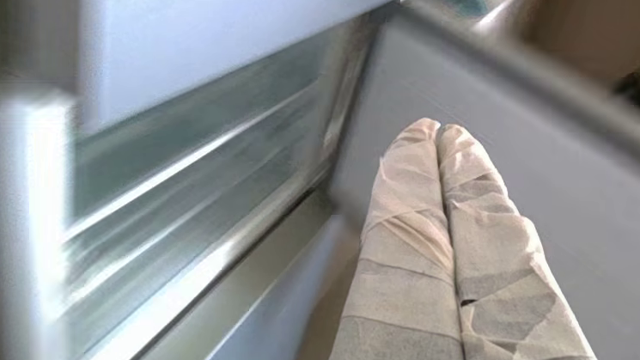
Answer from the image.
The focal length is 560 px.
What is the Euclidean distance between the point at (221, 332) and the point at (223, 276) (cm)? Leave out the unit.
7.7
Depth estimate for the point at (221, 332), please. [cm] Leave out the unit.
72.5
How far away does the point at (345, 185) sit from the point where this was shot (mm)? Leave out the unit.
863
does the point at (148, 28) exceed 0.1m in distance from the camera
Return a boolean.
True
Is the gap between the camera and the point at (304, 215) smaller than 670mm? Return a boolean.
False
